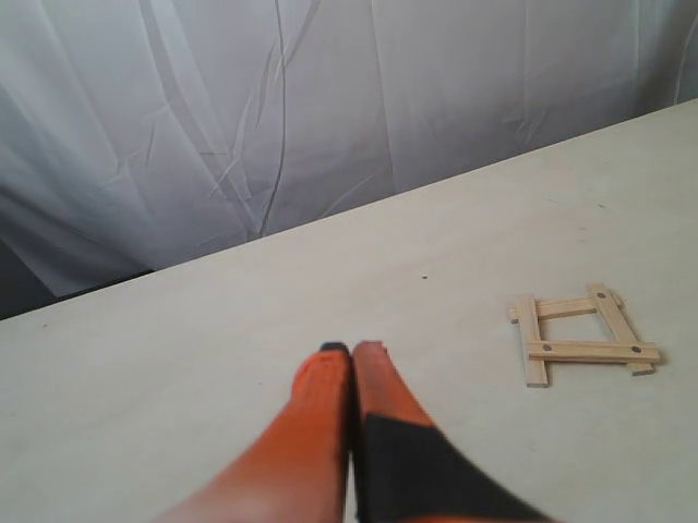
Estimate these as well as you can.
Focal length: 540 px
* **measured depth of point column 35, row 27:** 648 mm
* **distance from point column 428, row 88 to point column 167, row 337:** 541 mm
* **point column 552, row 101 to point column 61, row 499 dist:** 896 mm
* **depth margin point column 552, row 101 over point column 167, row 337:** 340 mm
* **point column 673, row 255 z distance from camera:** 601 mm
